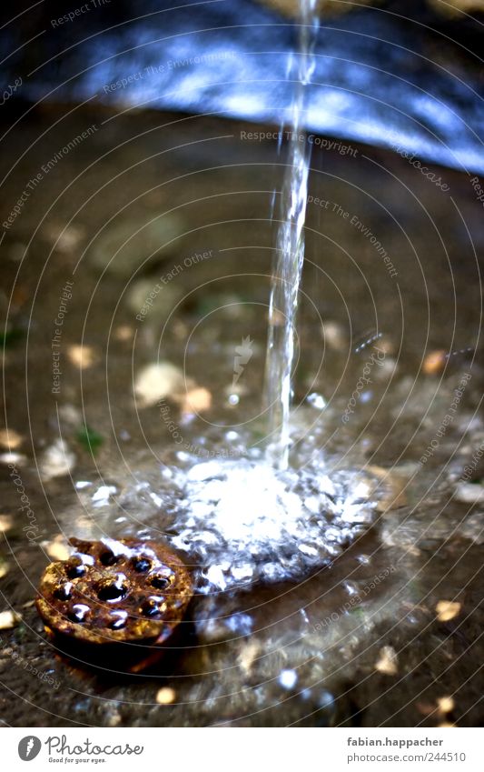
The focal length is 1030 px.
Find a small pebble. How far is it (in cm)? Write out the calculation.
Pixel: (158, 383)
Edge pixels: (134, 393), (182, 373)
Apparent size = sqrt((182 - 134)^2 + (393 - 373)^2) = 52 px
Real size ≈ 2.7 cm
Distance from the camera = focal length * real size / apparent size = 1030 * 2.7 / 52 = 53.5 cm
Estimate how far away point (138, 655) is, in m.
0.408
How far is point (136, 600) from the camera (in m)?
0.416
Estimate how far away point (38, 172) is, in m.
0.652
